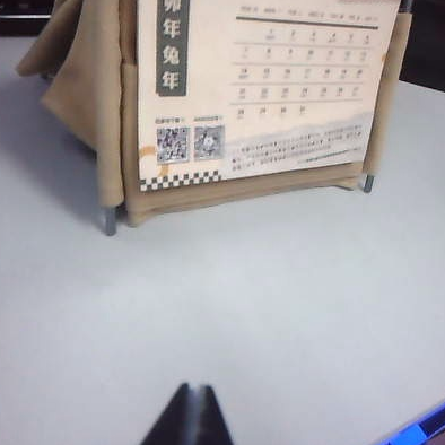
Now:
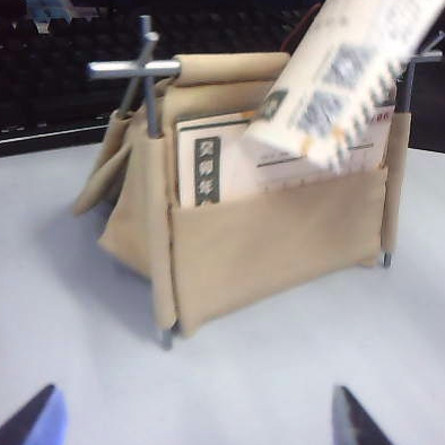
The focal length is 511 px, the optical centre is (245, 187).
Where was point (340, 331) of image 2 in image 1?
[337, 246]
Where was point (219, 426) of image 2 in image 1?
[208, 325]
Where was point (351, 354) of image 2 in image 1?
[348, 269]
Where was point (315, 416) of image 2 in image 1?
[310, 324]
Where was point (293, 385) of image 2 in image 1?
[287, 293]
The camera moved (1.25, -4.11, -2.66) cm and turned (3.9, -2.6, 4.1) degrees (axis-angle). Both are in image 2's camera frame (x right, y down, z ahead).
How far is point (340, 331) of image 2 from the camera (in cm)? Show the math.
Match in image 1: (337, 246)
Lens distortion: small
With the camera's turn undone = (337, 246) rotated by (-3.9, 2.6, -4.1) degrees = (368, 275)
Parallax in y = 275 - 331 = -56 px
Pixels from centre = 275 - 187 = 88 px
Depth = (focal length * move down - pixels from centre * move ahead) / parallax = (511 * (-4.11) - 88 * (-2.66)) / (-56) = (-2100.21 - (-234.08)) / (-56) = -1866.13 / (-56) = 33.3 cm
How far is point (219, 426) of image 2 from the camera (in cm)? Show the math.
Match in image 1: (208, 325)
Lens distortion: small
With the camera's turn undone = (208, 325) rotated by (-3.9, 2.6, -4.1) degrees = (242, 364)
Parallax in y = 364 - 426 = -62 px
Pixels from centre = 364 - 187 = 177 px
Depth = (focal length * move down - pixels from centre * move ahead) / parallax = (511 * (-4.11) - 177 * (-2.66)) / (-62) = (-2100.21 - (-470.82)) / (-62) = -1629.39 / (-62) = 26.3 cm
